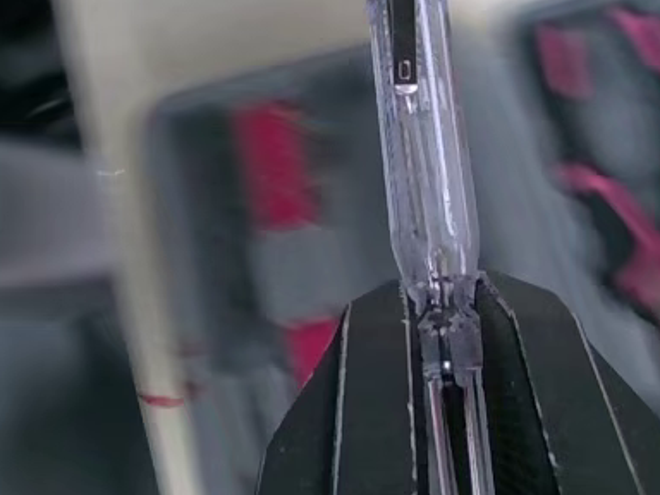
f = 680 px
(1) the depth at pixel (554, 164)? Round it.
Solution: It's about 21 cm away.
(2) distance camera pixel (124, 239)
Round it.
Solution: I'd estimate 25 cm.
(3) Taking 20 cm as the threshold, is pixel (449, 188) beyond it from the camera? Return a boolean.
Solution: False
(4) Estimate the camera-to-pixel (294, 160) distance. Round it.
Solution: Roughly 22 cm from the viewpoint.
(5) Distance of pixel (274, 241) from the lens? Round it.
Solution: It's about 22 cm away.
